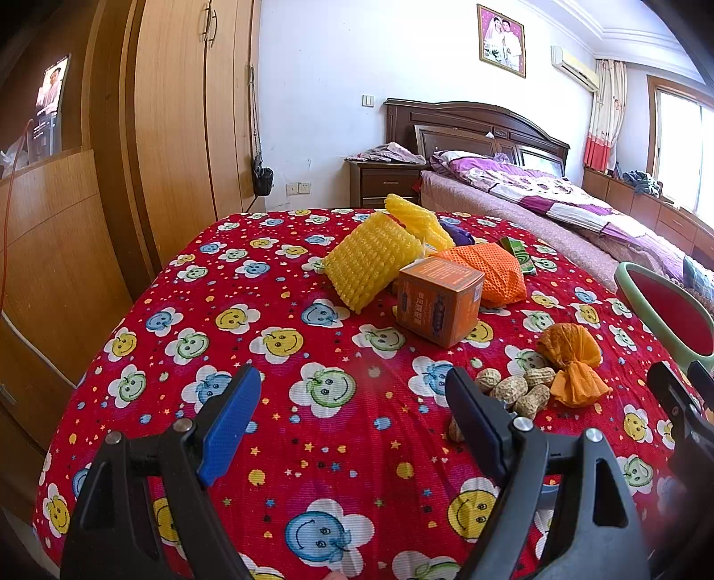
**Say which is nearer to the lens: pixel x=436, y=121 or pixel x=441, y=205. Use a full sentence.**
Looking at pixel x=436, y=121 and pixel x=441, y=205, what sits nearer the lens is pixel x=441, y=205.

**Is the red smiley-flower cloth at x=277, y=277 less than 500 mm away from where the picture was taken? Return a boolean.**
true

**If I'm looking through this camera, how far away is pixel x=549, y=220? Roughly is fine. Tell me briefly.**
Pixel x=549, y=220 appears at a camera distance of 916 mm.

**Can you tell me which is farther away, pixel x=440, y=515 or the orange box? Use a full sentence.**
Measured from the camera, the farther of pixel x=440, y=515 and the orange box is the orange box.

